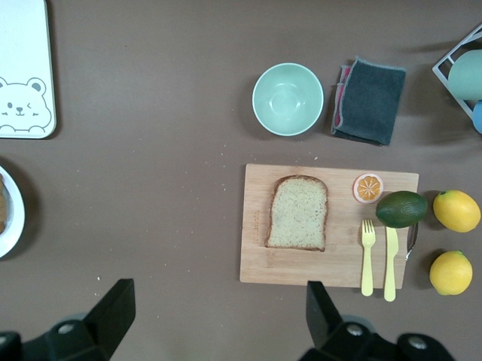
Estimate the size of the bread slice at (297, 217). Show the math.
Real span ≈ 14.3 cm
Opposite edges: (295, 248), (300, 175)
Span in pixels = √((300 - 295)² + (248 - 175)²) = 73 px
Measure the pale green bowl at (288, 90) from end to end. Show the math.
Real span ≈ 12.1 cm
Opposite edges: (288, 63), (288, 135)
Span in pixels = 135 - 63 = 72 px
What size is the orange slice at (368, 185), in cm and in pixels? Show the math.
Real span ≈ 5.8 cm
Opposite edges: (368, 173), (368, 203)
Span in pixels = 203 - 173 = 30 px
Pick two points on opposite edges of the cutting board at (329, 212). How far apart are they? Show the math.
Real span ≈ 23.6 cm
Opposite edges: (326, 285), (332, 168)
Span in pixels = √((332 - 326)² + (285 - 168)²) = 117 px
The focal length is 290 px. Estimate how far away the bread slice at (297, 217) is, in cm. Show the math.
Depth = focal length · real span / span in pixels = 290 · 14.3 / 73 = 56.8 cm
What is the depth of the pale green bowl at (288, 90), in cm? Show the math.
Depth = focal length · real span / span in pixels = 290 · 12.1 / 72 = 48.7 cm
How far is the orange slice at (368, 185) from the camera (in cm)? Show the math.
Depth = focal length · real span / span in pixels = 290 · 5.8 / 30 = 56.1 cm
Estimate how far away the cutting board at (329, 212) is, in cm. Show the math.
Depth = focal length · real span / span in pixels = 290 · 23.6 / 117 = 58.5 cm
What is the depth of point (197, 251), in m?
0.589
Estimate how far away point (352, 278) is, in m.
0.584
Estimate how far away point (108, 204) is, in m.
0.575
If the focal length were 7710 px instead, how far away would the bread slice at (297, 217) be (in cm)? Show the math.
Depth = focal length · real span / span in pixels = 7710 · 14.3 / 73 = 1510.3 cm
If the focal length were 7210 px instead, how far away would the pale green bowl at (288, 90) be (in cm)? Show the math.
Depth = focal length · real span / span in pixels = 7210 · 12.1 / 72 = 1211.7 cm
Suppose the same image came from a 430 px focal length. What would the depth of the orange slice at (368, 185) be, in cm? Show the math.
Depth = focal length · real span / span in pixels = 430 · 5.8 / 30 = 83.1 cm
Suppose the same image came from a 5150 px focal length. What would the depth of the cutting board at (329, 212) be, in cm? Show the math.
Depth = focal length · real span / span in pixels = 5150 · 23.6 / 117 = 1038.8 cm
